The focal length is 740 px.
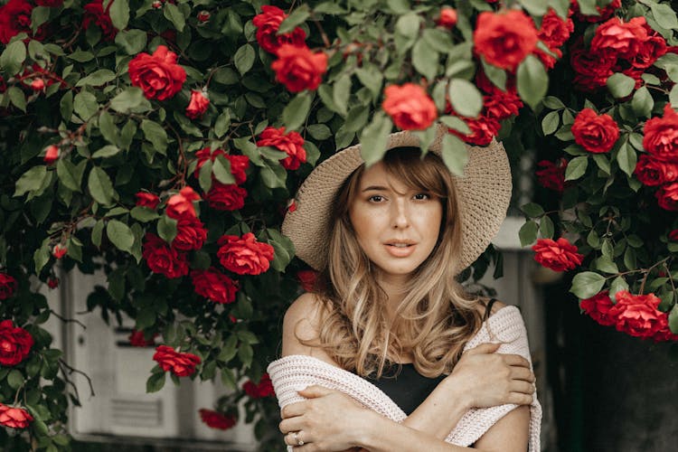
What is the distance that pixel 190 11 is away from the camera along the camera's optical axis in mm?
1774

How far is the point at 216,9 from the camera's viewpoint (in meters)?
1.83

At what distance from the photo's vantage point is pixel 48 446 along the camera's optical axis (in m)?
2.14

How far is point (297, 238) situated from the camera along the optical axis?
2.11m

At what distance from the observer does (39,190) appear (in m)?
1.65

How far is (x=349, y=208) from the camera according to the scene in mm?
2014

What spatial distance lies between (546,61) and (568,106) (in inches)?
23.7

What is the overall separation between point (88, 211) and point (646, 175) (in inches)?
52.3

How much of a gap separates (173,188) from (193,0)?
17.9 inches

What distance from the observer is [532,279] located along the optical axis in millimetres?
3799

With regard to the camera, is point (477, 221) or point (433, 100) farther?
point (477, 221)

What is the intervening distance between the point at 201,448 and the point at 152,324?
2262 millimetres

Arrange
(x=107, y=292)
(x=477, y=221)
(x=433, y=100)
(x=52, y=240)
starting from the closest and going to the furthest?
(x=433, y=100), (x=52, y=240), (x=477, y=221), (x=107, y=292)

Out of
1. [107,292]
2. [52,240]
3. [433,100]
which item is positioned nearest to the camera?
[433,100]

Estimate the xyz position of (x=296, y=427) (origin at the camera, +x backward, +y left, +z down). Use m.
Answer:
(-1.85, 0.11, 0.50)

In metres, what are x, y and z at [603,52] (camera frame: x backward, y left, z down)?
(-1.74, -0.62, -0.41)

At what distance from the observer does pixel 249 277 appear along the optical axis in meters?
2.10

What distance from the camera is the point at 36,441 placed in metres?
2.15

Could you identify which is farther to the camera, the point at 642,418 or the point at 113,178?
the point at 642,418

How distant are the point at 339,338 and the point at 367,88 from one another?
90 cm

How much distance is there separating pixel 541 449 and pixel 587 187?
7.51 ft

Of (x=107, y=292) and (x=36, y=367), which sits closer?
(x=36, y=367)

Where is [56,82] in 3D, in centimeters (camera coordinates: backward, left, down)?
(-178, 68, -34)
